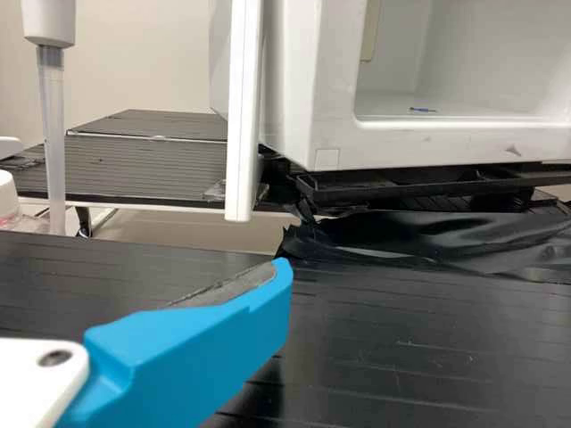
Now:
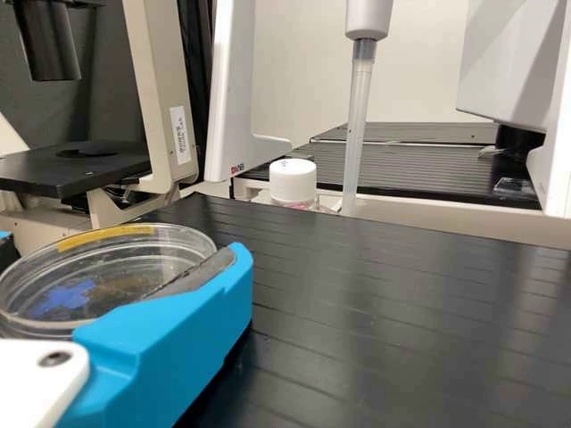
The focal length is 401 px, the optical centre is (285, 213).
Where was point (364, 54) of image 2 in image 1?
[49, 62]
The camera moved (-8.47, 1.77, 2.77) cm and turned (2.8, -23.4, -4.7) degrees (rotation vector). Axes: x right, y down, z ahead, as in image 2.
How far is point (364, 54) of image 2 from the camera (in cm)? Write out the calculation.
Same point in image 1: (49, 62)
Lens distortion: small
Corrected for the turn = (49, 62) rotated by (-2.8, 23.4, 4.7) degrees = (247, 92)
Disparity in x = 247 - 364 = -117 px
Pixels from centre = 247 - 285 = -38 px
Depth = (focal length × move right - pixels from centre × move ahead) / disparity = (401 × (-8.47) - (-38) × 2.77) / (-117) = (-3396.47 - (-105.26)) / (-117) = -3291.21 / (-117) = 28.1 cm
